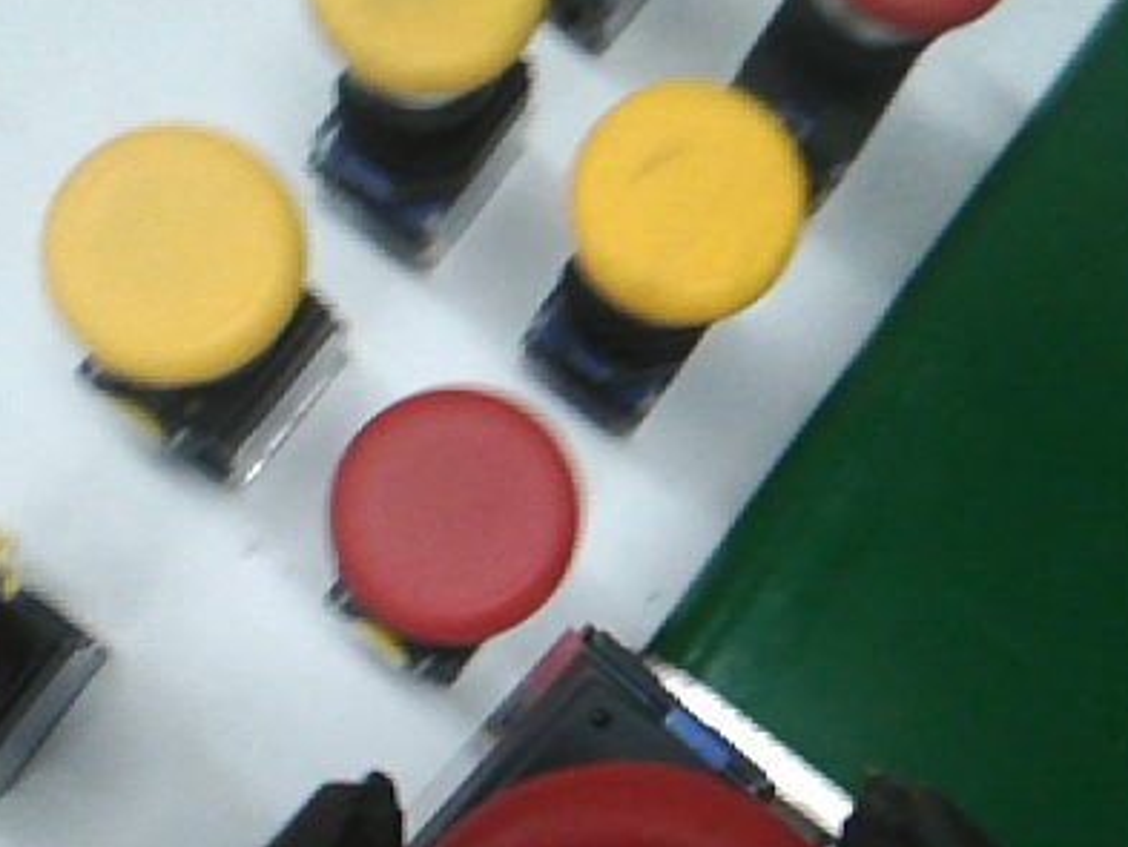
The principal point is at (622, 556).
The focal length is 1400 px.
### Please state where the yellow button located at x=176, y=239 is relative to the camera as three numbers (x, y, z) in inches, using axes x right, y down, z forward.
(-2.6, -1.9, 8.3)

